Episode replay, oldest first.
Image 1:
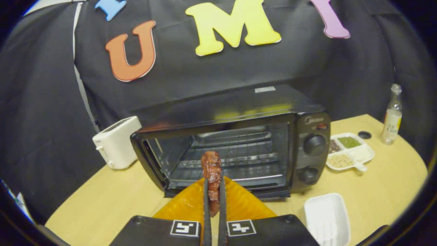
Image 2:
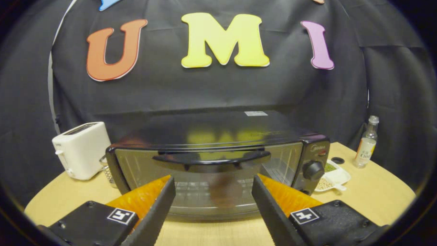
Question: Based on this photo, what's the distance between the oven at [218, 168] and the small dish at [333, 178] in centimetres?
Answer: 36.6 cm

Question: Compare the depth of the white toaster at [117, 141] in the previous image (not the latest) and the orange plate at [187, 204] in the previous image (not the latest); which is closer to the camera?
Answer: the orange plate

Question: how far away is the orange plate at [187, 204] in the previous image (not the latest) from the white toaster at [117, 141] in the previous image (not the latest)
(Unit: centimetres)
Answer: 47.8 cm

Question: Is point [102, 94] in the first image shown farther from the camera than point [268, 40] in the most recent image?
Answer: yes

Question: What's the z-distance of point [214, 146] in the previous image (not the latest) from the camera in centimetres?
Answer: 43.1 cm

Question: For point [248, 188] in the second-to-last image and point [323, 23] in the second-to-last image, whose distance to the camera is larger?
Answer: point [323, 23] in the second-to-last image

